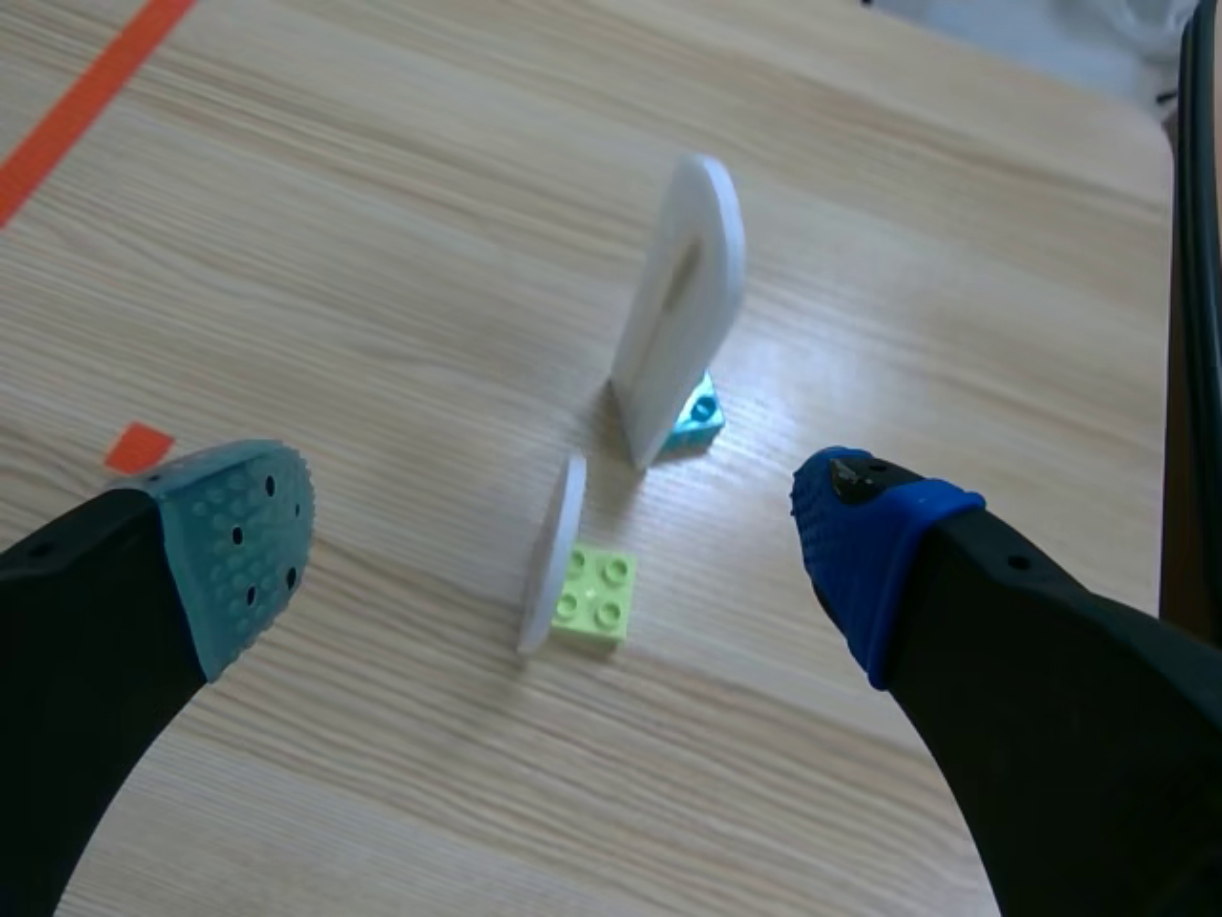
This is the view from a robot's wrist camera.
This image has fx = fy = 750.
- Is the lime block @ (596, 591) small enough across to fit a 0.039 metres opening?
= yep
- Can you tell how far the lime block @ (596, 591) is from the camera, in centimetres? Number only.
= 30
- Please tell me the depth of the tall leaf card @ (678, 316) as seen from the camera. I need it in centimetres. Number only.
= 25
